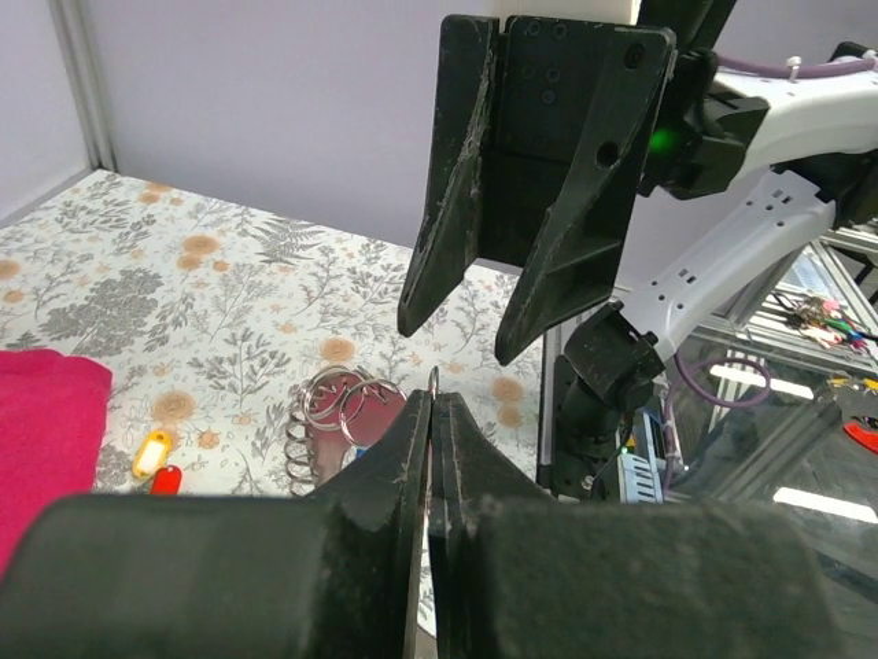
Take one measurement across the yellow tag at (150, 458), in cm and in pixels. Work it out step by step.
True size ≈ 4.7 cm
Edge pixels: (141, 477), (164, 431)
Size in pixels = √((164 - 141)² + (477 - 431)²) = 51 px
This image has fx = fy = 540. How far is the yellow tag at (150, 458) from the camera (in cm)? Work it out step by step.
Distance from the camera = focal length · true size / size in pixels = 540 · 4.7 / 51 = 49.8 cm
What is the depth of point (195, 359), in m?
0.571
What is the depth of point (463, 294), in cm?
74.4
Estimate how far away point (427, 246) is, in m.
0.193
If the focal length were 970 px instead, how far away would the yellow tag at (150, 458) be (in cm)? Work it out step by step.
Distance from the camera = focal length · true size / size in pixels = 970 · 4.7 / 51 = 89.4 cm
